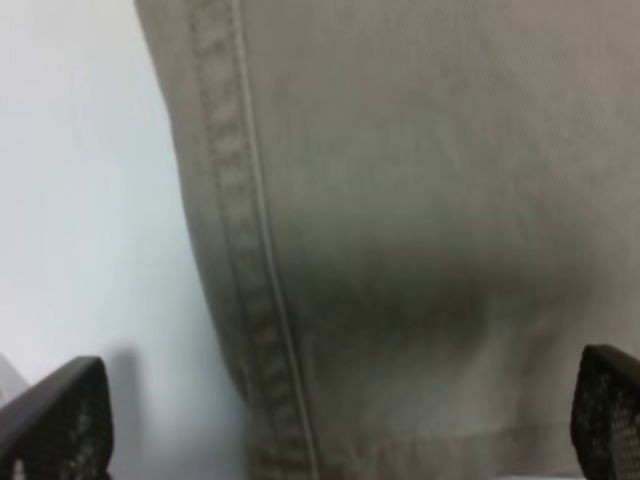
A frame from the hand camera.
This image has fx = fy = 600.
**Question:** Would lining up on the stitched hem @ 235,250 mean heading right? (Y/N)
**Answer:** N

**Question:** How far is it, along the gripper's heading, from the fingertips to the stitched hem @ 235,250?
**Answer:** 1.3 cm

